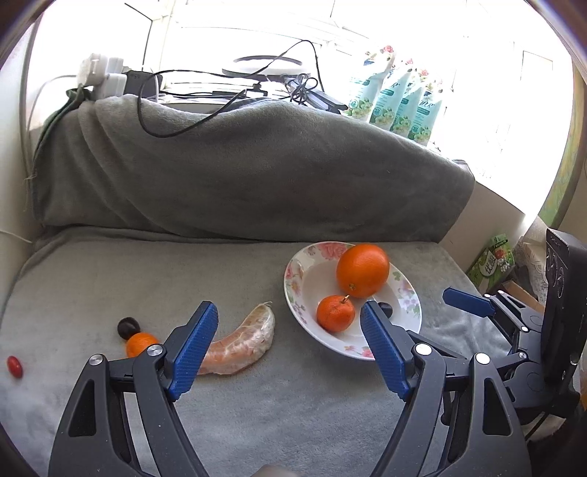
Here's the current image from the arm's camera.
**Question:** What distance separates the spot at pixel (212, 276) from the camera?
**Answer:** 263 millimetres

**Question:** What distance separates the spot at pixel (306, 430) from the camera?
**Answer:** 144 millimetres

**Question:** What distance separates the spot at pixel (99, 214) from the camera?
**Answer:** 238 millimetres

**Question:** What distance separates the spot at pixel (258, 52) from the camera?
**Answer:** 492 millimetres

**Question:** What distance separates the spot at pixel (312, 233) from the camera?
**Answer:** 350 millimetres

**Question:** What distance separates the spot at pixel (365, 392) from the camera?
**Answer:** 181 millimetres

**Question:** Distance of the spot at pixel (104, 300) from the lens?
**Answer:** 190 millimetres

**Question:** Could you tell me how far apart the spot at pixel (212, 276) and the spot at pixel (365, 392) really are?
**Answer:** 218 millimetres

